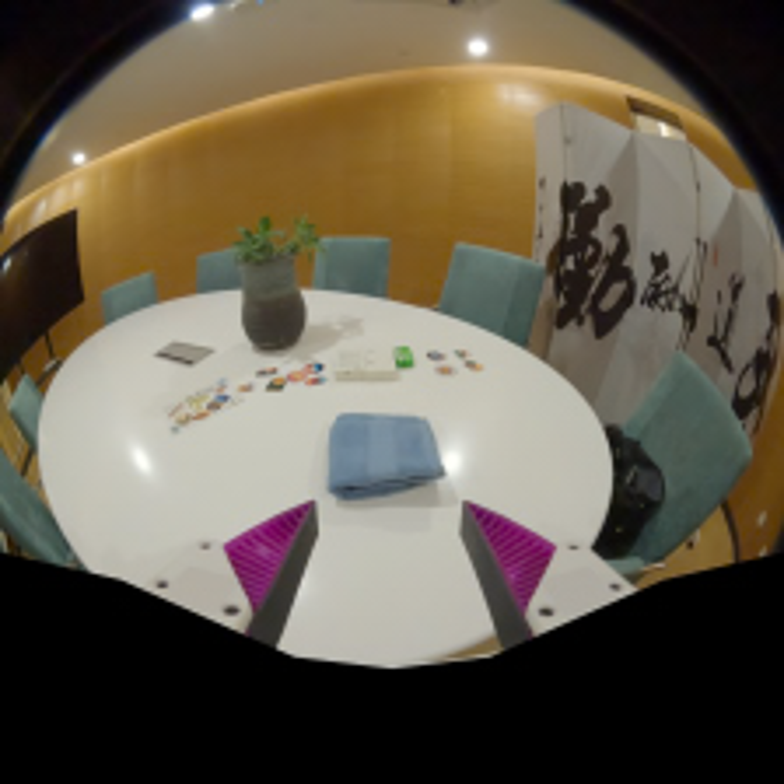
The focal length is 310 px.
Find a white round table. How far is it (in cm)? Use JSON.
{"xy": [211, 491], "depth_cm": 45.0}
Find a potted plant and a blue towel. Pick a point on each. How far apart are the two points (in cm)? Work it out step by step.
Potted plant: at (274, 292), depth ≈ 77.8 cm
Blue towel: at (386, 453), depth ≈ 47.9 cm
Offset across the image ≈ 49.0 cm
Depth offset = 77.8 - 47.9 = 29.9 cm
Distance = √(offset across the image² + depth offset²) = √(49.0² + 29.9²) = 57.4 cm
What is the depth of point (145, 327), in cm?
117.9
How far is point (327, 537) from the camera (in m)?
0.40
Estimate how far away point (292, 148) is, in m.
2.22
